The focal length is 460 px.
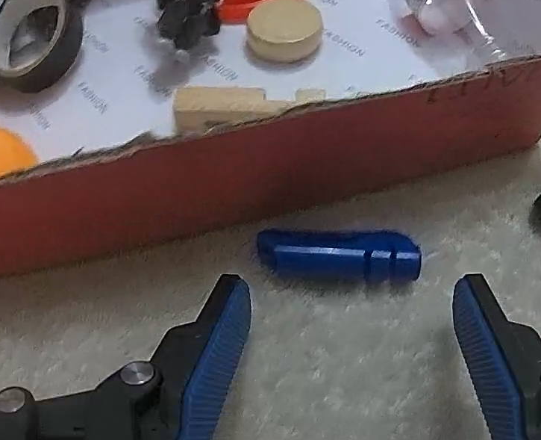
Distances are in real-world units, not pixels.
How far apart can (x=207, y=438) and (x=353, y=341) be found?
61 millimetres

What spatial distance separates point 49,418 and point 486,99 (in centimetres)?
13.8

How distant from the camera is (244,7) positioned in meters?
0.186

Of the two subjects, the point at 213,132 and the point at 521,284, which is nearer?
the point at 213,132

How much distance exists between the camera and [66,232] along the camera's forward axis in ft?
0.423

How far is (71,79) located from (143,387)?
150mm

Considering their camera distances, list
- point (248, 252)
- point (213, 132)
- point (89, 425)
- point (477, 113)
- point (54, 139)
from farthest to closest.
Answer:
1. point (54, 139)
2. point (248, 252)
3. point (477, 113)
4. point (213, 132)
5. point (89, 425)

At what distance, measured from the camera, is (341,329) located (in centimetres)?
13.5

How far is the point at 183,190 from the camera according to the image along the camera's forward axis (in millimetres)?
123

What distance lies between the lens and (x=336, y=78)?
173 millimetres

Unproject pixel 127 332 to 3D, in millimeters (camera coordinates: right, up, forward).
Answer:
(-46, -36, 138)

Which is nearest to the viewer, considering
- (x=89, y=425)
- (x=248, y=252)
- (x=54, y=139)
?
(x=89, y=425)

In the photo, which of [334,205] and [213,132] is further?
[334,205]

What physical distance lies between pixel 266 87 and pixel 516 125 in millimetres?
95

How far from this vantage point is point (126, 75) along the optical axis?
0.180 metres

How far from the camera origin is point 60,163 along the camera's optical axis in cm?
10.3

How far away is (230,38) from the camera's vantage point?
0.610ft

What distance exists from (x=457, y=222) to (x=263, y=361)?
0.079 m

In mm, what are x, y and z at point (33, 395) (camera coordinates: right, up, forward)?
(-80, -59, 130)

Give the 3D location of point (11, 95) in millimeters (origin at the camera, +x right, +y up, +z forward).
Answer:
(-122, 52, 181)

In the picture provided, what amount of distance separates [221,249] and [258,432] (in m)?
0.059

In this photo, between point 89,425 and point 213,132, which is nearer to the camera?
point 89,425

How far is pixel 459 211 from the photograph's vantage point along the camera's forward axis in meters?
0.148
